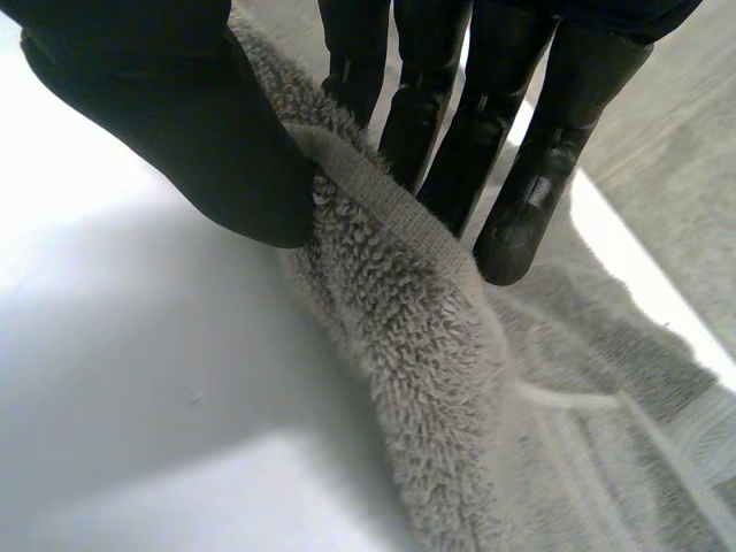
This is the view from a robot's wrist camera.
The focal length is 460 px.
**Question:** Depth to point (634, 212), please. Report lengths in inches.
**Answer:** 23.3 inches

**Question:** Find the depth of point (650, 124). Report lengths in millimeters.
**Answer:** 574 millimeters

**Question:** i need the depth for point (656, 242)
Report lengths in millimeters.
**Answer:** 576 millimeters

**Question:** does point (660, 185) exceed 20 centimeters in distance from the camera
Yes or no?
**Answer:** Yes

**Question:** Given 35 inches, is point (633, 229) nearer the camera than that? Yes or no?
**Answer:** Yes

